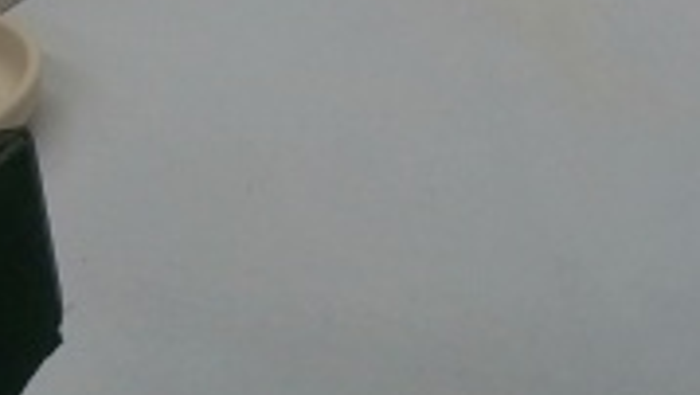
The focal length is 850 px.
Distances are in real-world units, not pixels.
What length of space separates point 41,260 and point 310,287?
0.093 meters

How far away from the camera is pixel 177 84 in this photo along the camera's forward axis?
0.236 metres

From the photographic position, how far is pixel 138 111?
0.743 feet

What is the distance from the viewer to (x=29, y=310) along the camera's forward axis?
0.087 m

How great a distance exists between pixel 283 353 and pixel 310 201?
0.145ft

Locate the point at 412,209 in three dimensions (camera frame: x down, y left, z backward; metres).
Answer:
(0.003, -0.015, -0.197)

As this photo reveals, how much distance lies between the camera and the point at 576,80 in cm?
23.8

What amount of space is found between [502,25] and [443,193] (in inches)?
3.26

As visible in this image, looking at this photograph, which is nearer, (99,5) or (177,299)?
(177,299)

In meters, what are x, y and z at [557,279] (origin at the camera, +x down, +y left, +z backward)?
(0.018, -0.044, -0.180)

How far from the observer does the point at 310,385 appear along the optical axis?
0.160 m

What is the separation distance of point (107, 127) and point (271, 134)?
42mm

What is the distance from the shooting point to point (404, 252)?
7.33 inches

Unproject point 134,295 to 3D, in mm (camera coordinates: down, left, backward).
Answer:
(20, 43, -178)

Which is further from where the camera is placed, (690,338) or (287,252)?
(287,252)

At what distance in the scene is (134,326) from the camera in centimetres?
17.1

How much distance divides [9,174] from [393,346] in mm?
97

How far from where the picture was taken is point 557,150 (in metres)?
0.213

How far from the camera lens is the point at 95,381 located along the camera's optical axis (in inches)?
6.38

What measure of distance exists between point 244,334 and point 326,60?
101 mm

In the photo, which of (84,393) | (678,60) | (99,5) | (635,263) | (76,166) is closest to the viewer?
(84,393)

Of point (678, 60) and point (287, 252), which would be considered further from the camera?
point (678, 60)

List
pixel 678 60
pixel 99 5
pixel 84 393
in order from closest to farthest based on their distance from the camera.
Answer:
pixel 84 393 → pixel 678 60 → pixel 99 5
